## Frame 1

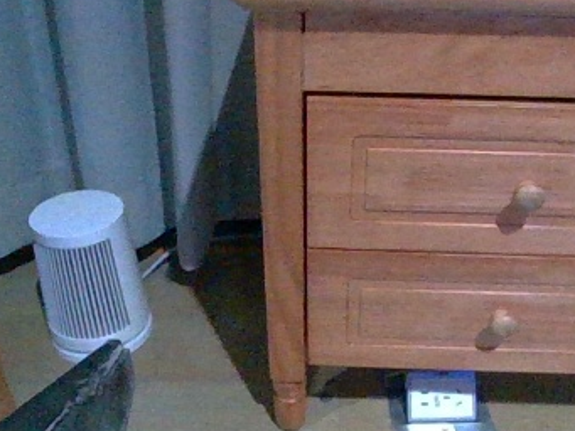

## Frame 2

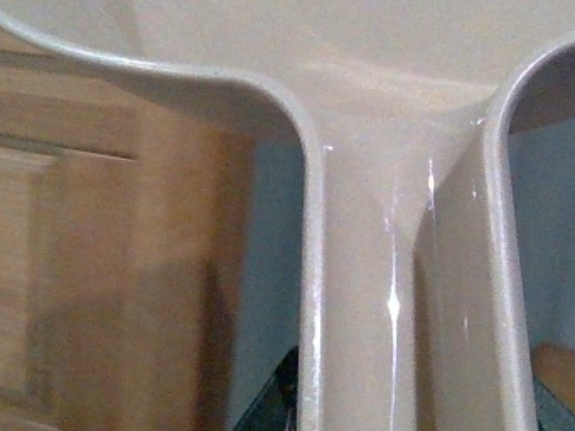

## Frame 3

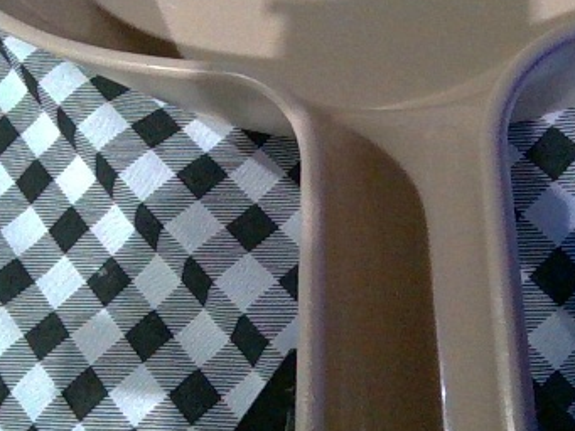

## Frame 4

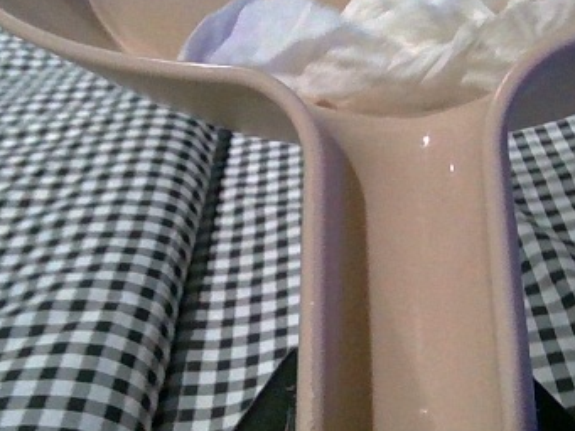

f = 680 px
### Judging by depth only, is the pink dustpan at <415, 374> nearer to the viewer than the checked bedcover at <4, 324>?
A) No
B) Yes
B

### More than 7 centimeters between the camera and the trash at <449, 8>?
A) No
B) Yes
B

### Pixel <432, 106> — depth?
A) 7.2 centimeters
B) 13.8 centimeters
B

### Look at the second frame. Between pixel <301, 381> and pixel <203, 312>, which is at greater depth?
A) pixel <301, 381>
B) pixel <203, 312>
B

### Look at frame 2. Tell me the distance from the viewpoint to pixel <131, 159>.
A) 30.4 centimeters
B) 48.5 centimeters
B

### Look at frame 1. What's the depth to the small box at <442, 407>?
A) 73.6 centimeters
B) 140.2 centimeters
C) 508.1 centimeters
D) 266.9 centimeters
A

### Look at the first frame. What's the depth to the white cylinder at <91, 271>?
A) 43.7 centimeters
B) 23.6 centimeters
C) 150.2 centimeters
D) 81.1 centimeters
D

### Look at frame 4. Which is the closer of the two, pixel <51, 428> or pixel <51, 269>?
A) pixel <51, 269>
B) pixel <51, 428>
B

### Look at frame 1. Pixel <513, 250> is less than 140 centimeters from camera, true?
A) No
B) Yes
B

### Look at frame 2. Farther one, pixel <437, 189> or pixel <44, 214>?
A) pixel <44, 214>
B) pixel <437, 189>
A

